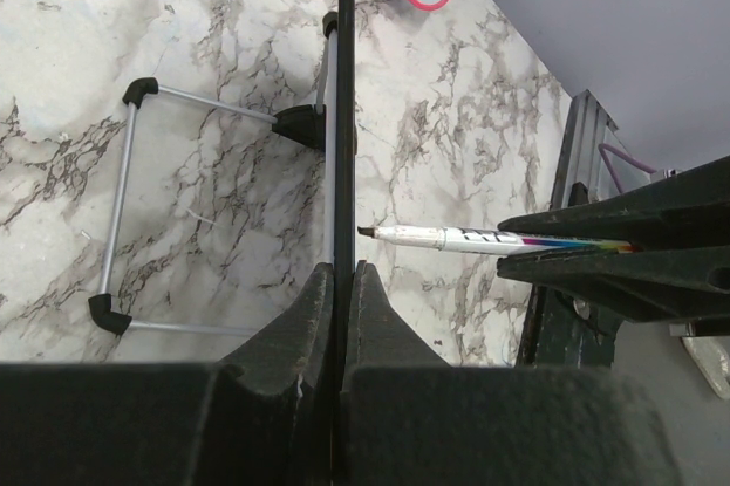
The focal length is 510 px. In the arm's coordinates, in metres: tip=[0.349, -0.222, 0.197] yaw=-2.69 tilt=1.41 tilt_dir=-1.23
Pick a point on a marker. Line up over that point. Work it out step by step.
Marker: at (448, 239)
Where the gripper would land: (161, 373)
Error right in the picture ≈ 0.056 m
Error up in the picture ≈ 0.032 m
Picture right, in the arm's axes = (cos(yaw), sin(yaw)) = (cos(-2.69), sin(-2.69)) = (-0.900, -0.436)
Picture up, in the arm's axes = (-sin(yaw), cos(yaw)) = (0.436, -0.900)
Move = error right * picture right + error up * picture up = 0.056 * (-0.900, -0.436) + 0.032 * (0.436, -0.900) = (-0.036, -0.053) m
Target = tip + move = (0.349, -0.222) + (-0.036, -0.053) = (0.313, -0.275) m
Distance to move = sqrt((-0.036)^2 + (-0.053)^2) = 0.064 m
Lined up to begin with (within 0.02 m)? 0.064 >= 0.02, so no
